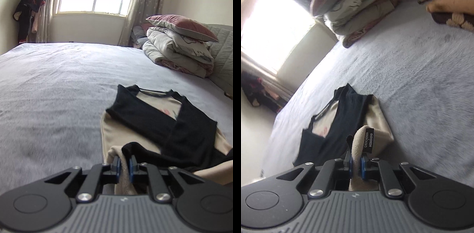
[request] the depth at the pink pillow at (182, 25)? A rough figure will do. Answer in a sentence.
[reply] Looking through the camera, the pink pillow at (182, 25) is about 26 inches away.
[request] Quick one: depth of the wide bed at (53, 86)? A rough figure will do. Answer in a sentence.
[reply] The camera sees the wide bed at (53, 86) at a depth of 16 inches.
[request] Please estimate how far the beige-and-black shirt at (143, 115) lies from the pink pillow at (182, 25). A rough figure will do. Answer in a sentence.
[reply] The distance of the beige-and-black shirt at (143, 115) from the pink pillow at (182, 25) is about 31 inches.
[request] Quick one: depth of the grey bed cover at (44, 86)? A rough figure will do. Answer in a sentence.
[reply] The z-distance from the camera to the grey bed cover at (44, 86) is 16 inches.
